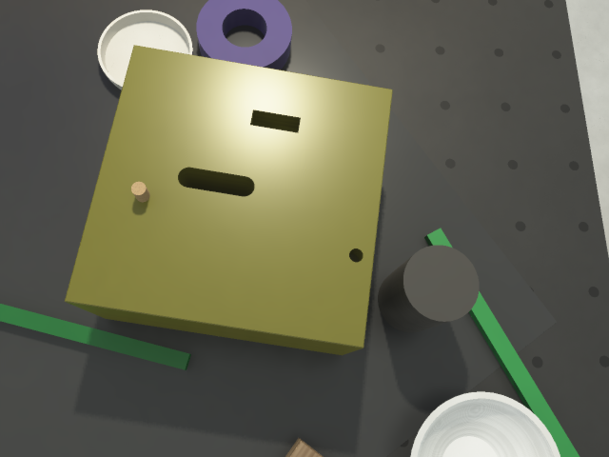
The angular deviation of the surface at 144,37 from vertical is 90°.
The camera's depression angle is 74°.
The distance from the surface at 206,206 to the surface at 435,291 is 13.3 centimeters.
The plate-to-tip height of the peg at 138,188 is 1.1 centimeters.
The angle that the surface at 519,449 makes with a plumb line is 46°.
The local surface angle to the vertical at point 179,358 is 90°.
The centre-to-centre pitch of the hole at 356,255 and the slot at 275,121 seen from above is 8.9 centimeters.
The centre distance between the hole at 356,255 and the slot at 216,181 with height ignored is 8.6 centimeters.
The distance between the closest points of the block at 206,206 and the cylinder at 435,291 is 1.9 centimeters.
